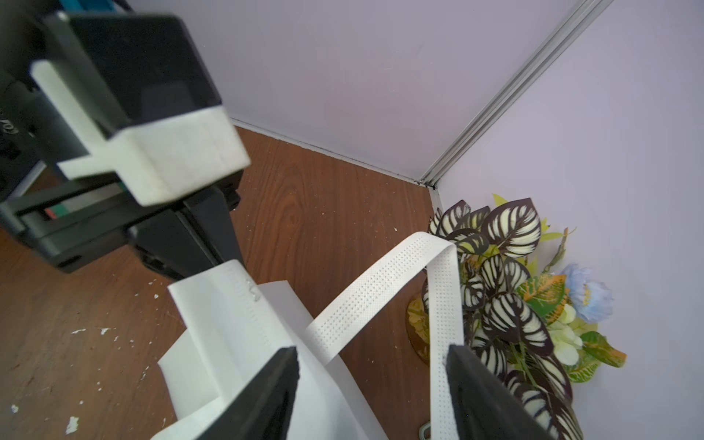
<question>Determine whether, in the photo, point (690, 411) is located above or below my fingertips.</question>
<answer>In the photo, point (690, 411) is below the fingertips.</answer>
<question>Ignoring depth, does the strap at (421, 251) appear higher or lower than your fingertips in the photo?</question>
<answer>In the photo, the strap at (421, 251) appears higher than the fingertips.</answer>
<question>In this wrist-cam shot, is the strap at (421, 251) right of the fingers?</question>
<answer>yes</answer>
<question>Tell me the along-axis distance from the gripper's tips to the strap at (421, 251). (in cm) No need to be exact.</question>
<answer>Projected onto the approach axis, the distance from the fingertips to the strap at (421, 251) comes to 10 centimeters.</answer>
